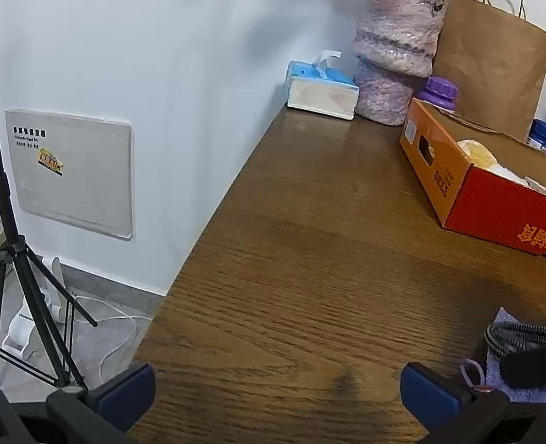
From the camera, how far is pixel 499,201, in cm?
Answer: Pixel 499,201 sits about 31.4 cm away.
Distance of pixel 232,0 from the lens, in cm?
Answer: The camera is 63.4 cm from pixel 232,0.
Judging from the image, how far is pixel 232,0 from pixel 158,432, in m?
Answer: It comes to 0.705 m.
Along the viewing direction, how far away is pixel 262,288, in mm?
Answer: 237 mm from the camera.
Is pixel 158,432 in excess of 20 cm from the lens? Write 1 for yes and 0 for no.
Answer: 0
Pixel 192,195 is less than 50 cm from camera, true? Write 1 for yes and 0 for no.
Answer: 0
